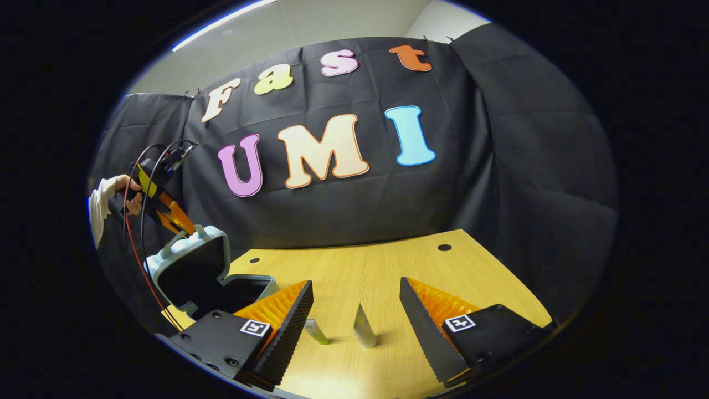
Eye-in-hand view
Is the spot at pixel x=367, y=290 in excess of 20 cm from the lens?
yes
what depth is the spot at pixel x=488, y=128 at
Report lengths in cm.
60.7
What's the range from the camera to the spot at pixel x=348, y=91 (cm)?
63.2
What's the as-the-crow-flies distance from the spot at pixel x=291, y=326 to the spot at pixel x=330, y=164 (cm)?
67.1
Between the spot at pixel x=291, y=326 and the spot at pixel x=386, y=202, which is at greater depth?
spot at pixel x=386, y=202
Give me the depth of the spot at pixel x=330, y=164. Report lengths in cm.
69.0
